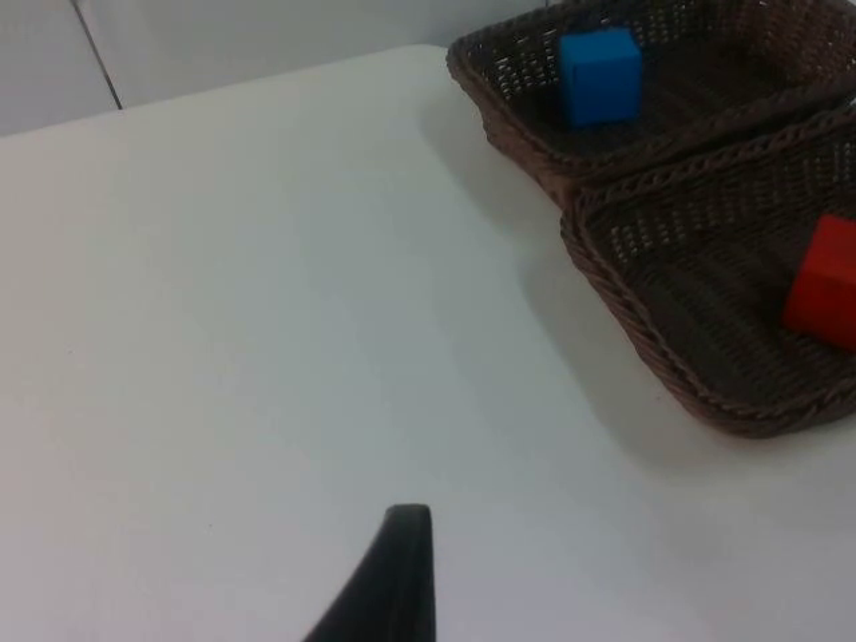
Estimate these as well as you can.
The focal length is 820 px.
[request] Edge to edge, how wide is the blue cube located at (598, 60) (metres)?
[reply] around 0.058 meters
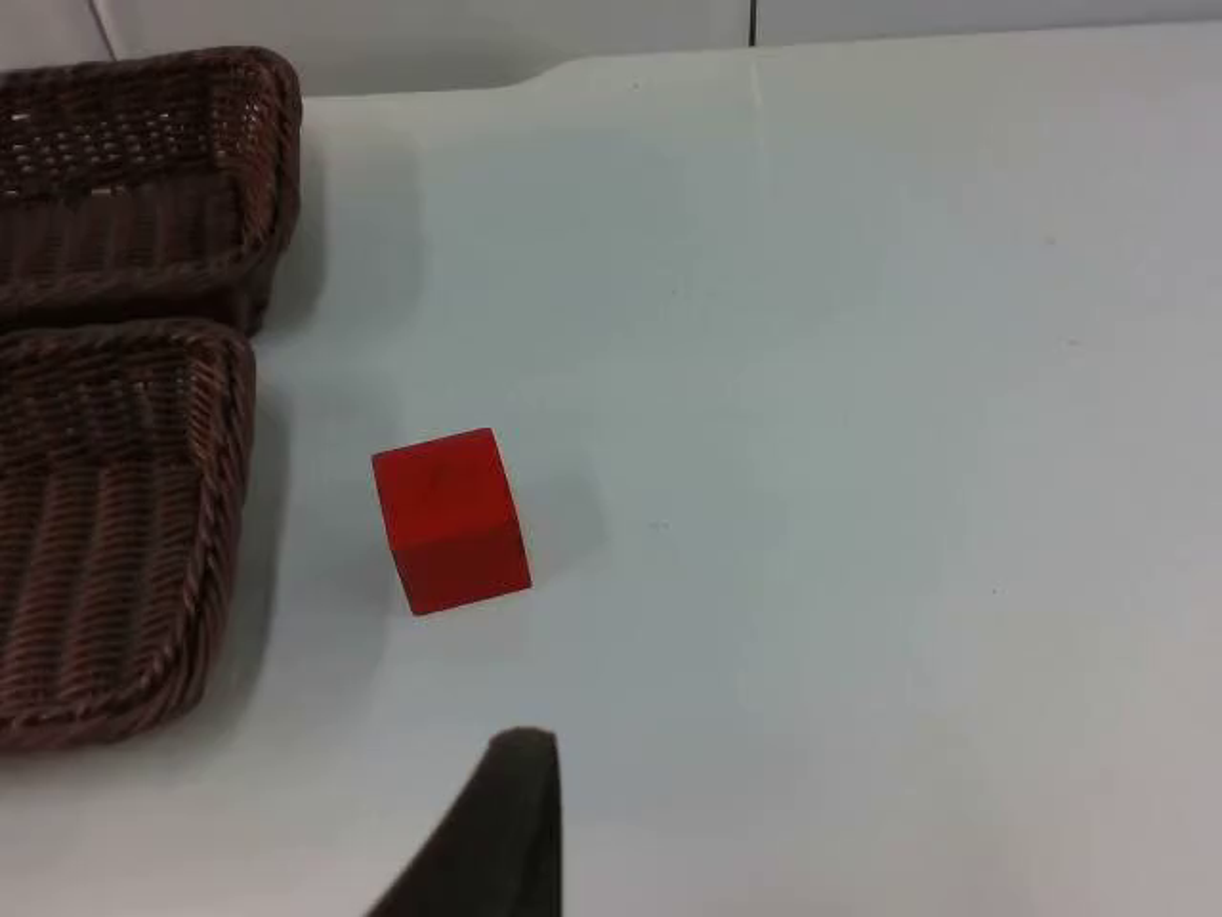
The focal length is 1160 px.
[request] Edge to edge, how wide is the red cube (metres)?
[reply] around 0.047 meters
